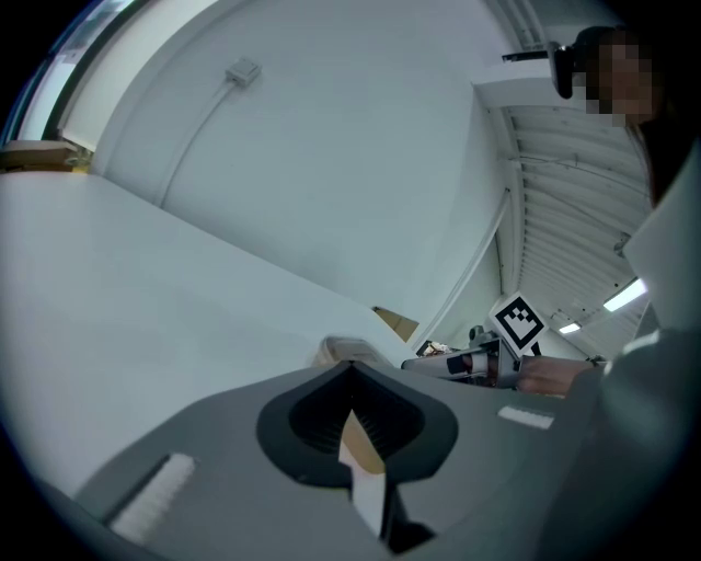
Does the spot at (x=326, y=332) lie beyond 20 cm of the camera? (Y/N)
Y

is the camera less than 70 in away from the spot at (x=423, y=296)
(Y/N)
Y

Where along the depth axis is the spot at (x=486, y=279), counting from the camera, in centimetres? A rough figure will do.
222 cm

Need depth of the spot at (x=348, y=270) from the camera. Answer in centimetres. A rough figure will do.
77 cm

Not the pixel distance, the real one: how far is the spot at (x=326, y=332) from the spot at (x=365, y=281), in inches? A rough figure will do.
21 in

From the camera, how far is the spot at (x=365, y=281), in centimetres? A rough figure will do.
85 cm

